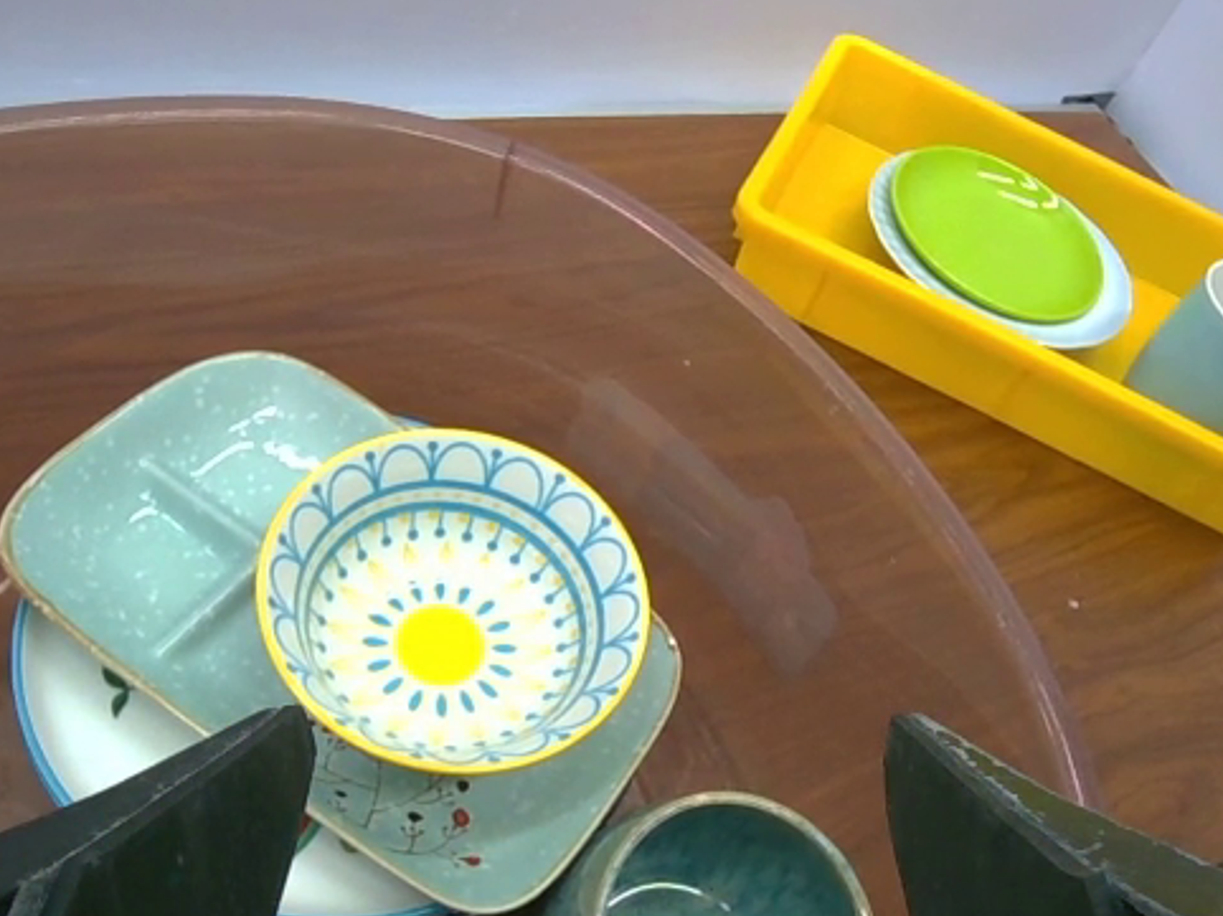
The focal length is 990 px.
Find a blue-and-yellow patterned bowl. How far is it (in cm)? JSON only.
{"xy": [447, 587], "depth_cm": 35.5}
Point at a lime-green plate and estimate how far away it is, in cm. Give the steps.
Location: (1006, 244)
Edge pixels: (897, 175), (1097, 295)
Span in pixels = sqrt((1097 - 897)^2 + (295 - 175)^2) = 233 px
Physical span ≈ 14.8 cm
Depth = focal length * physical span / span in pixels = 990 * 14.8 / 233 = 62.9 cm
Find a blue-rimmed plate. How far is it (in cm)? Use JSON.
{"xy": [92, 729], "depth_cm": 30.2}
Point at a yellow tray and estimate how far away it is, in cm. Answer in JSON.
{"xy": [810, 247], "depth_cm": 53.3}
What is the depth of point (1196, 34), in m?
0.83
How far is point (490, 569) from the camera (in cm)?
36.0
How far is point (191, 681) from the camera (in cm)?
31.3
